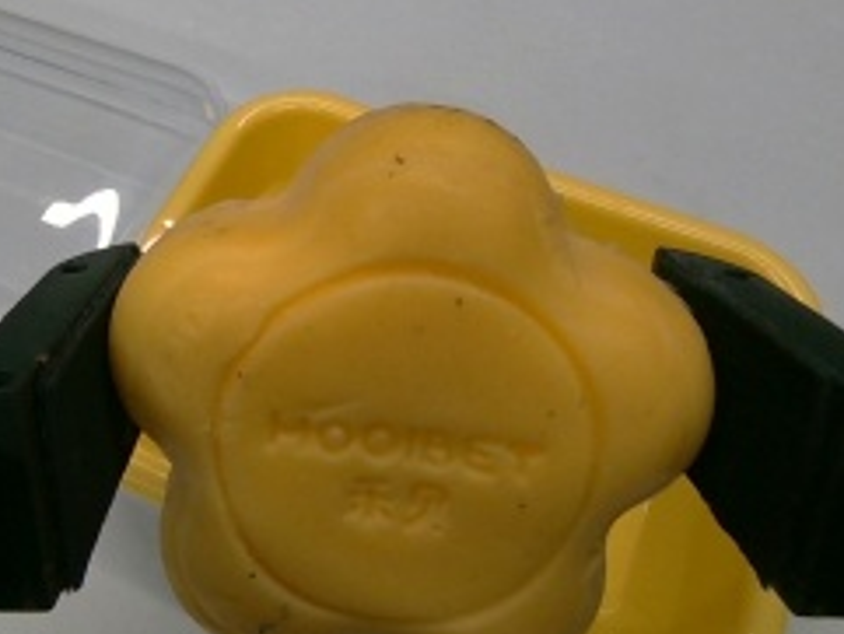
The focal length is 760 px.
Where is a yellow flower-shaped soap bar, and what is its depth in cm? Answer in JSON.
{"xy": [414, 373], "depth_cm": 6.6}
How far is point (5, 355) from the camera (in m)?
0.07
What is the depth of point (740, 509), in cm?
7.7
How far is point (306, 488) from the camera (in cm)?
6.8
